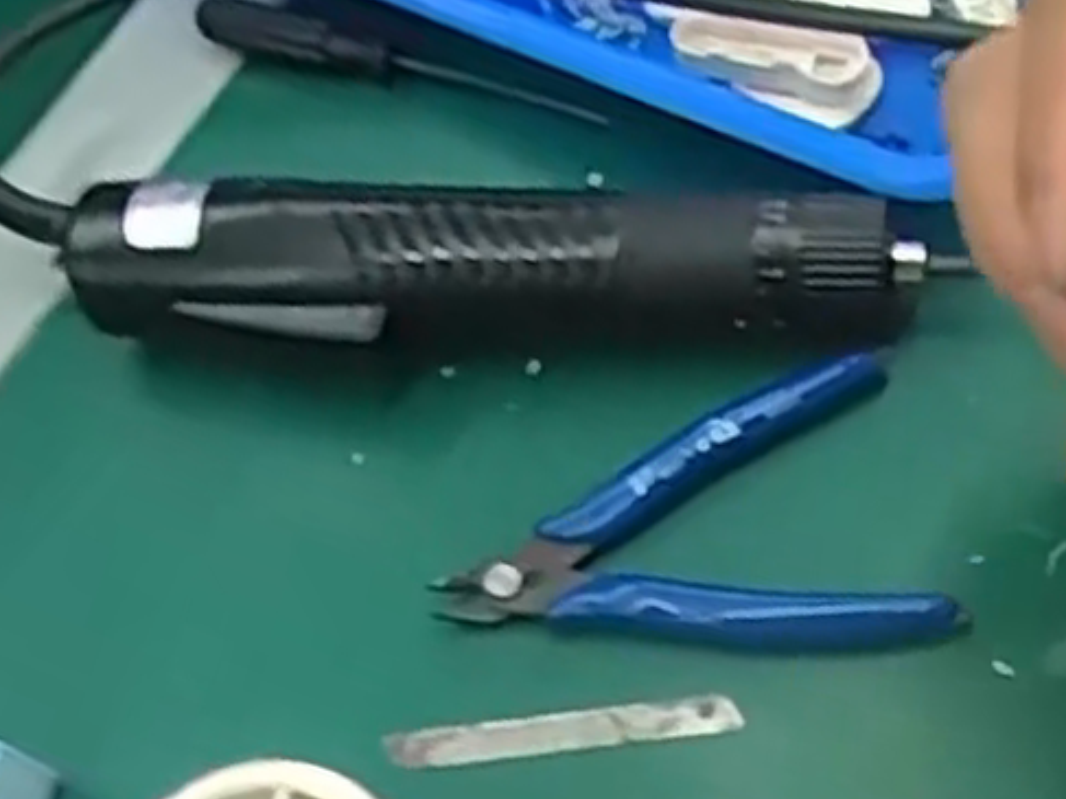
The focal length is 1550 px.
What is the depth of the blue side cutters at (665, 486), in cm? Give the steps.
Edges: (434, 591), (964, 622)
Physical size across the line of sight: about 12.4 cm
Size in pixels = sqrt((964 - 434)^2 + (622 - 591)^2) = 531 px
Depth = focal length * physical size / size in pixels = 1550 * 12.4 / 531 = 36.2 cm
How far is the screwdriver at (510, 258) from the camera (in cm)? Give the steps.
Edges: (56, 258), (969, 264)
Physical size across the line of sight: about 22.2 cm
Size in pixels = sqrt((969 - 56)^2 + (264 - 258)^2) = 913 px
Depth = focal length * physical size / size in pixels = 1550 * 22.2 / 913 = 37.7 cm
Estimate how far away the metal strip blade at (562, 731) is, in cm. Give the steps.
Edges: (388, 755), (742, 713)
Physical size across the line of sight: about 8.1 cm
Size in pixels = sqrt((742 - 388)^2 + (755 - 713)^2) = 356 px
Depth = focal length * physical size / size in pixels = 1550 * 8.1 / 356 = 35.3 cm
